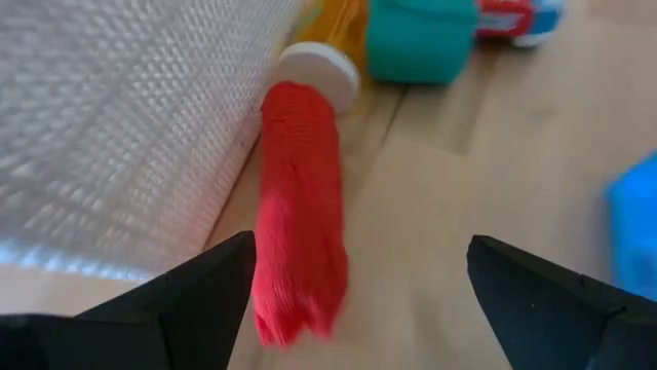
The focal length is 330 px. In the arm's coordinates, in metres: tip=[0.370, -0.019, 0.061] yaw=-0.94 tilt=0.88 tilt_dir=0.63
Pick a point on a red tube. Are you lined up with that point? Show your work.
Red tube: pixel (300, 238)
Where the gripper would land, going straight down: (353, 290)
Gap right in the image ~ -0.023 m
Gap up in the image ~ 0.011 m
Image right, in the arm's axes = (cos(yaw), sin(yaw)) = (cos(-0.94), sin(-0.94)) = (0.590, -0.808)
Image up, in the arm's axes = (-sin(yaw), cos(yaw)) = (0.808, 0.590)
Move = gap right * image right + gap up * image up = -0.023 * (0.590, -0.808) + 0.011 * (0.808, 0.590) = (-0.005, 0.025) m
New position = tip + move = (0.370, -0.019) + (-0.005, 0.025) = (0.365, 0.006) m
Distance to move = sqrt((-0.005)**2 + 0.025**2) = 0.025 m
Lined up (within 0.02 m)? 0.025 >= 0.02, so no
